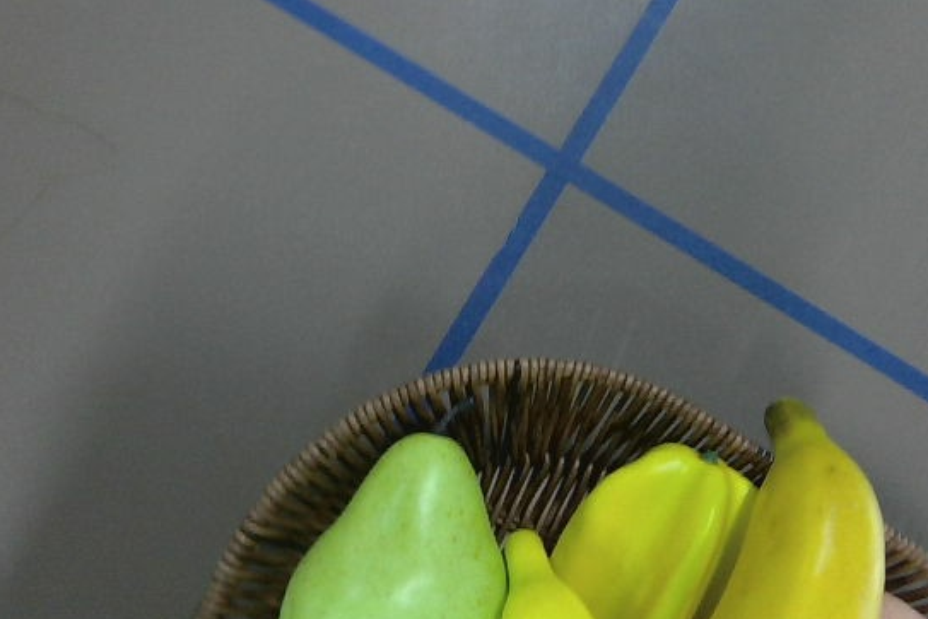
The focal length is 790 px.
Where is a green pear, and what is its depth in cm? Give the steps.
Location: (399, 577)
Edges: (294, 571), (505, 571)
Size in the image = 505 - 294 = 211 px
Actual size ≈ 6.7 cm
Distance from the camera = focal length × actual size / size in the image = 790 × 6.7 / 211 = 25.1 cm
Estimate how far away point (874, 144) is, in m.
0.350
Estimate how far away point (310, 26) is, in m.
0.327
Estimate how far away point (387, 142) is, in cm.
32.6
